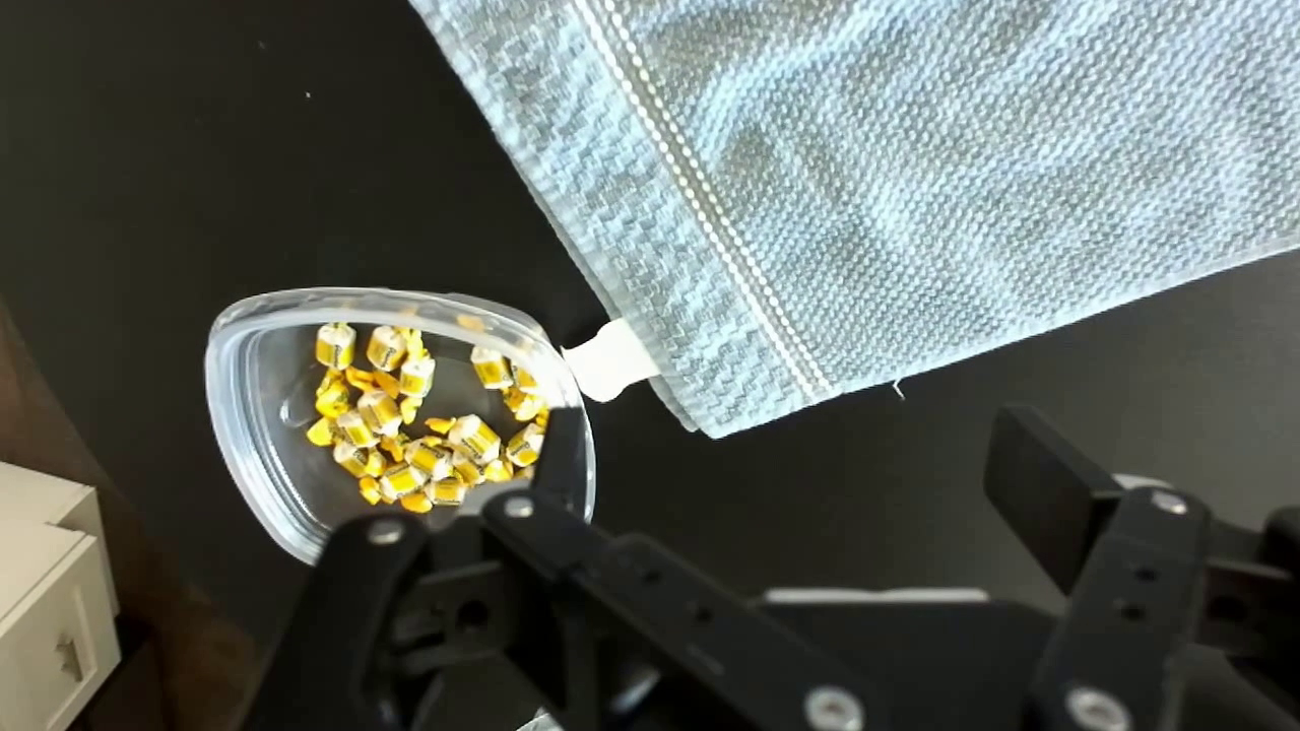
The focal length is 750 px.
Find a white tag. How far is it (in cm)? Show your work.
Position in the image: (611, 363)
Edges: (576, 379), (641, 344)
Apparent size = √((641 − 576)² + (379 − 344)²) = 74 px
True size ≈ 3.7 cm
Depth = focal length × true size ÷ apparent size = 750 × 3.7 ÷ 74 = 37.5 cm
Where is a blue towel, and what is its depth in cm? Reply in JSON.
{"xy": [859, 186], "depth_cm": 29.6}
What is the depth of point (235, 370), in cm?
33.0
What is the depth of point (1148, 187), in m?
0.287
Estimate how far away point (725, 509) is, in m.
0.413
